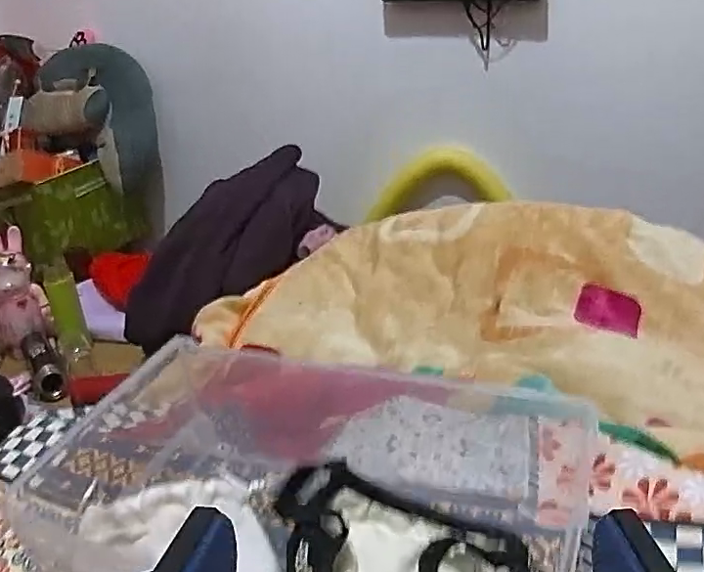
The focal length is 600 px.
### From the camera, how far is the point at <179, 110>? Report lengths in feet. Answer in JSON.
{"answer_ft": 5.8}

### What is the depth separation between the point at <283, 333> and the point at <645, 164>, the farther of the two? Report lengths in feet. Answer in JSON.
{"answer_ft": 2.1}

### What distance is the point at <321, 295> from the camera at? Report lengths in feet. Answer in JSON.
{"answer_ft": 2.7}

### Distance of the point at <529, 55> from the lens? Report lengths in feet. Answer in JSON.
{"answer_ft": 4.6}

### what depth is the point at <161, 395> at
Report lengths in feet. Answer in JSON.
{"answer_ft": 1.2}

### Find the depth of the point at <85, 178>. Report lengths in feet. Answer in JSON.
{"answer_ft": 5.3}

